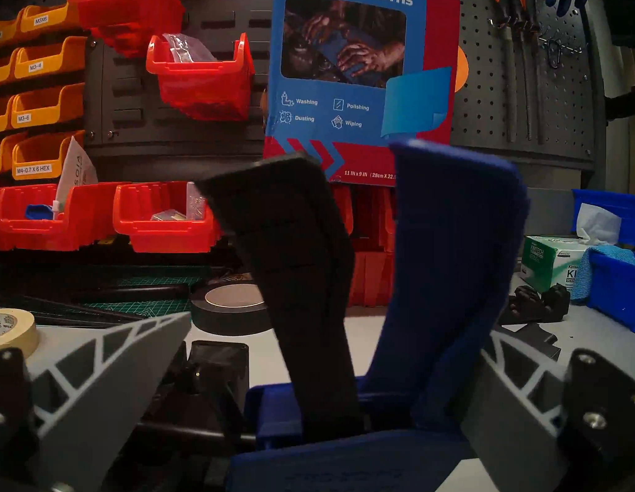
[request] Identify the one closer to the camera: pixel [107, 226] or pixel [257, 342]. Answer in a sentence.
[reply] Pixel [257, 342] is closer to the camera.
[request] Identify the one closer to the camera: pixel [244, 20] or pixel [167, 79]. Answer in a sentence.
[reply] Pixel [167, 79] is closer to the camera.
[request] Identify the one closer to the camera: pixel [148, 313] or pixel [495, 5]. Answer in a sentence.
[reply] Pixel [148, 313] is closer to the camera.
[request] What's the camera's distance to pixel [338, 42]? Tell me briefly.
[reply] Roughly 0.248 m from the viewpoint.
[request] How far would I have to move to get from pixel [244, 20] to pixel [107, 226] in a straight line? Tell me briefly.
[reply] Close to 0.369 m.
